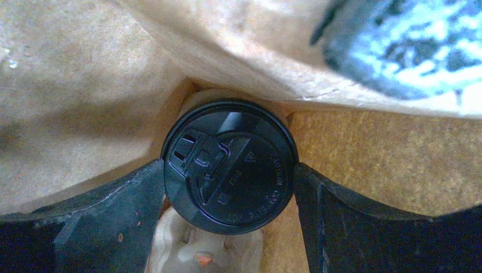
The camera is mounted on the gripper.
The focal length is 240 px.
Check whether the width of the black lid seen at (229,153) is under 0.04 m. -> No
From this vantage point, how far off is the black lid seen at (229,153)? -> Roughly 0.136 m
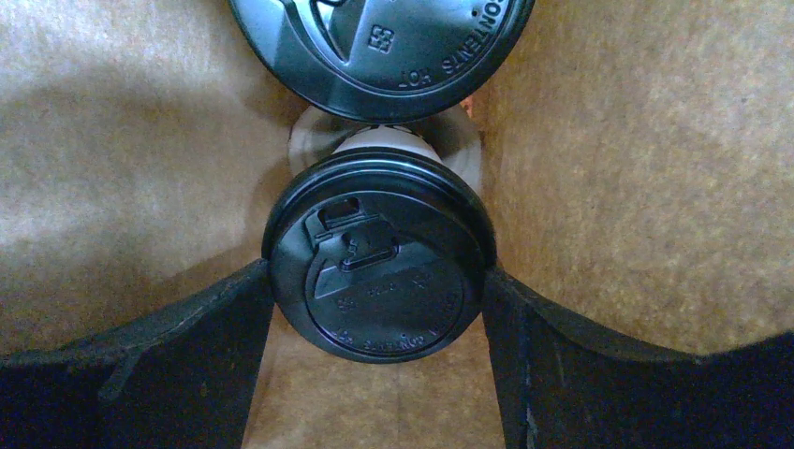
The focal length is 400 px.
From this vantage point, how far off is the black lid seen at (378,252)? -> Roughly 0.133 m
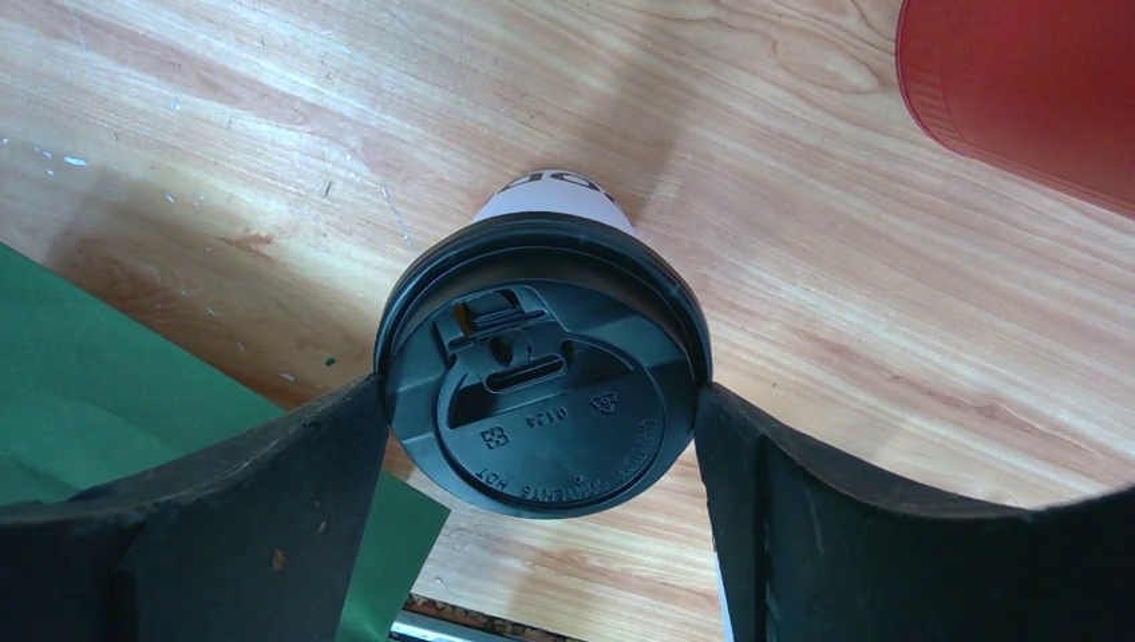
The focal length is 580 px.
From this vantage point, how far off is the black lid seen at (541,351)? -> Roughly 0.132 m
